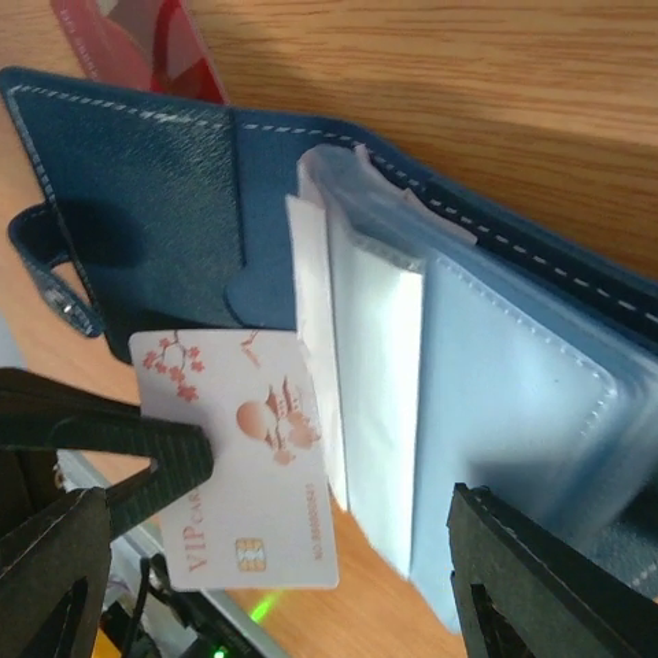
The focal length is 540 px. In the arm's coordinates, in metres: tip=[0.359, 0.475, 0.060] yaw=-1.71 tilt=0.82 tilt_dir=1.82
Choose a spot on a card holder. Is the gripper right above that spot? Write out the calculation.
Card holder: pixel (135, 167)
Where the gripper would land: (380, 422)
Offset right in the image ~ -0.068 m
Offset up in the image ~ 0.036 m
Image right, in the arm's axes = (cos(yaw), sin(yaw)) = (cos(-1.71), sin(-1.71)) = (-0.139, -0.990)
Image up, in the arm's axes = (-sin(yaw), cos(yaw)) = (0.990, -0.139)
Move = offset right * image right + offset up * image up = -0.068 * (-0.139, -0.990) + 0.036 * (0.990, -0.139) = (0.045, 0.062) m
Goal = tip + move = (0.359, 0.475) + (0.045, 0.062) = (0.404, 0.537) m
Length of the move = sqrt(0.045**2 + 0.062**2) = 0.077 m
Lined up (within 0.02 m)? 0.077 >= 0.02, so no
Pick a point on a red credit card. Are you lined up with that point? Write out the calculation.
Red credit card: pixel (137, 44)
Where the gripper would land: (380, 422)
Offset right in the image ~ -0.089 m
Offset up in the image ~ 0.054 m
Image right, in the arm's axes = (cos(yaw), sin(yaw)) = (cos(-1.71), sin(-1.71)) = (-0.139, -0.990)
Image up, in the arm's axes = (-sin(yaw), cos(yaw)) = (0.990, -0.139)
Move = offset right * image right + offset up * image up = -0.089 * (-0.139, -0.990) + 0.054 * (0.990, -0.139) = (0.066, 0.081) m
Goal = tip + move = (0.359, 0.475) + (0.066, 0.081) = (0.425, 0.556) m
Length of the move = sqrt(0.066**2 + 0.081**2) = 0.104 m
Lined up (within 0.02 m)? 0.104 >= 0.02, so no
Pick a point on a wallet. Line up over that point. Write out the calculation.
Wallet: pixel (172, 192)
Where the gripper would land: (380, 422)
Offset right in the image ~ -0.060 m
Offset up in the image ~ 0.031 m
Image right, in the arm's axes = (cos(yaw), sin(yaw)) = (cos(-1.71), sin(-1.71)) = (-0.139, -0.990)
Image up, in the arm's axes = (-sin(yaw), cos(yaw)) = (0.990, -0.139)
Move = offset right * image right + offset up * image up = -0.060 * (-0.139, -0.990) + 0.031 * (0.990, -0.139) = (0.039, 0.055) m
Goal = tip + move = (0.359, 0.475) + (0.039, 0.055) = (0.398, 0.530) m
Length of the move = sqrt(0.039**2 + 0.055**2) = 0.067 m
Lined up before moving (within 0.02 m)? 0.067 >= 0.02, so no
